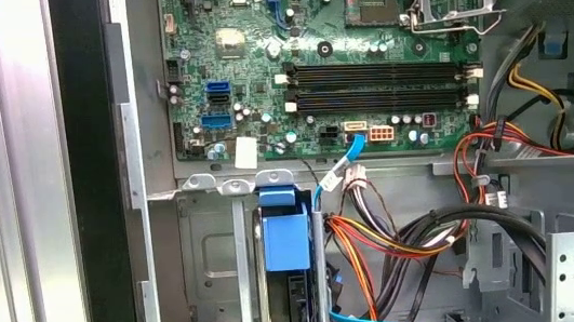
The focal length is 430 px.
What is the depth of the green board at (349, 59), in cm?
33.5
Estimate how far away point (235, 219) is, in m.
0.20
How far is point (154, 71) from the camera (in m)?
0.30
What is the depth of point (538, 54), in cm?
36.2
